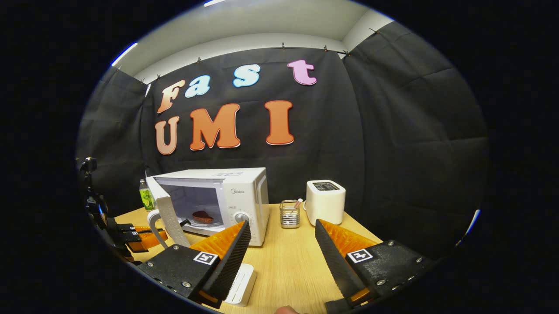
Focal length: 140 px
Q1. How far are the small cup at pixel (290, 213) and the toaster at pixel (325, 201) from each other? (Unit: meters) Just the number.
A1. 0.148

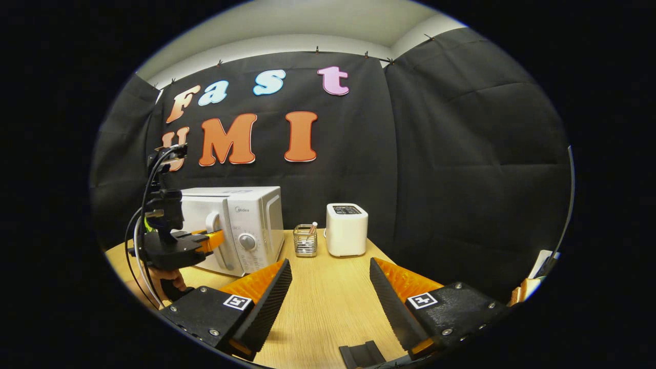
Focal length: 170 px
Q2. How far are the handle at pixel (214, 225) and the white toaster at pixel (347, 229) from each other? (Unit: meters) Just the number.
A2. 0.360

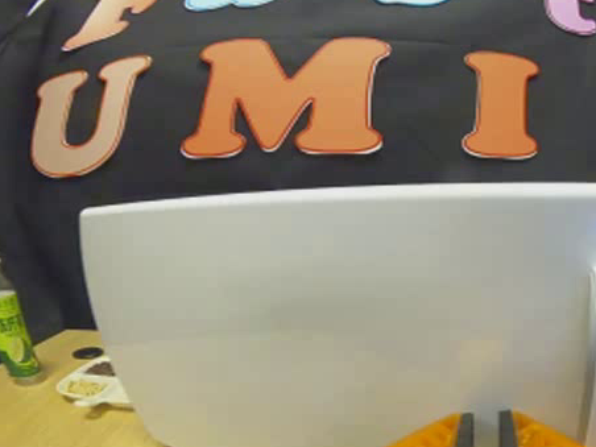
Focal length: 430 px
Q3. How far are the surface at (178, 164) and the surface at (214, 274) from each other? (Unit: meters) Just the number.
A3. 0.641

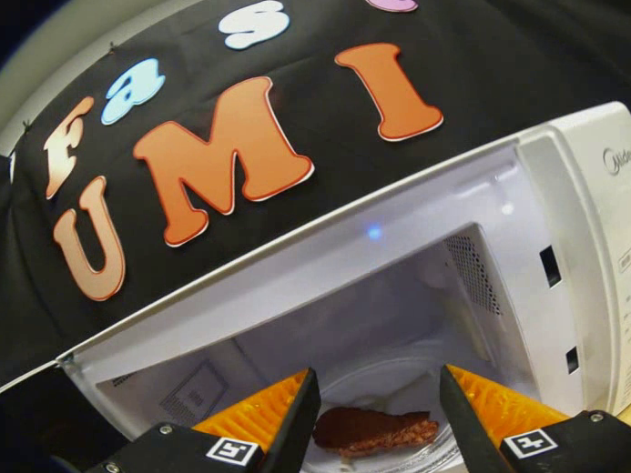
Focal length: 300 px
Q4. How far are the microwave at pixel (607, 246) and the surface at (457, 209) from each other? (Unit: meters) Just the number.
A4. 0.074

